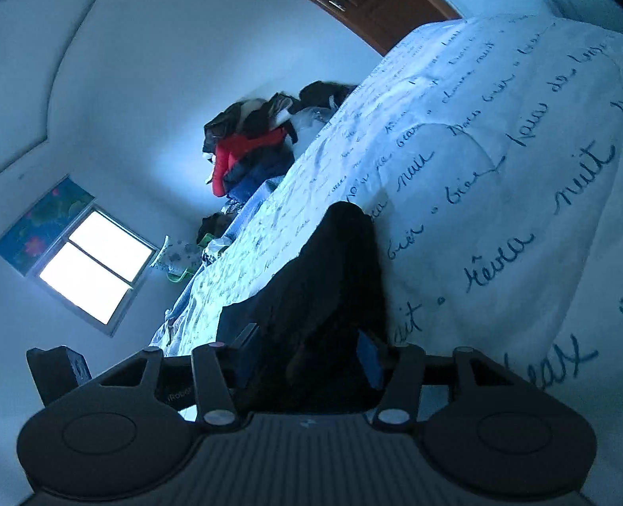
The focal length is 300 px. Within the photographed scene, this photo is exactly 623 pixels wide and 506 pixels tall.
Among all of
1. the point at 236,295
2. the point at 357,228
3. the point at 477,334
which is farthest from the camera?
the point at 236,295

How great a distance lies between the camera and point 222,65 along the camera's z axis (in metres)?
2.11

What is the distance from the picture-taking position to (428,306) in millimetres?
144

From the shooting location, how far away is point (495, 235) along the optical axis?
124 mm

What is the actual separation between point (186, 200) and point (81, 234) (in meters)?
1.31

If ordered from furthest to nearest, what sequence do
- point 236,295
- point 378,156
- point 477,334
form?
point 236,295
point 378,156
point 477,334

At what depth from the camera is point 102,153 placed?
2.78 meters

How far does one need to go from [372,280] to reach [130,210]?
353.2 cm

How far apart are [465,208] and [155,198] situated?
3629 millimetres

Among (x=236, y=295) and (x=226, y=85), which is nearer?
(x=236, y=295)

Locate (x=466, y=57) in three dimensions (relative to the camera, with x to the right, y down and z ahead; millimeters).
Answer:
(164, -209, 230)

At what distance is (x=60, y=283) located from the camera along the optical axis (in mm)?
2076

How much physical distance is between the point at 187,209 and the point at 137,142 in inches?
39.72

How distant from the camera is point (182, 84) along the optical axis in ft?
7.34

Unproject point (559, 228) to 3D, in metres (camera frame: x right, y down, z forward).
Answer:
(0.103, -0.011, 0.090)

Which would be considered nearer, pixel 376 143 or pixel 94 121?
pixel 376 143

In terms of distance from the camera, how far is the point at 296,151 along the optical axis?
2022mm

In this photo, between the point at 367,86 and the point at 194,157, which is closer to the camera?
the point at 367,86

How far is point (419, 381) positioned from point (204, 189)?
3231mm

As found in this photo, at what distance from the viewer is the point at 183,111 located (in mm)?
2428

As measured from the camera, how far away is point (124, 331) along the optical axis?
224.6cm

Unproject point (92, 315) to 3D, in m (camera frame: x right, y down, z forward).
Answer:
(-2.047, 0.565, 2.157)

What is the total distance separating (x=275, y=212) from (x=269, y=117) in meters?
1.76
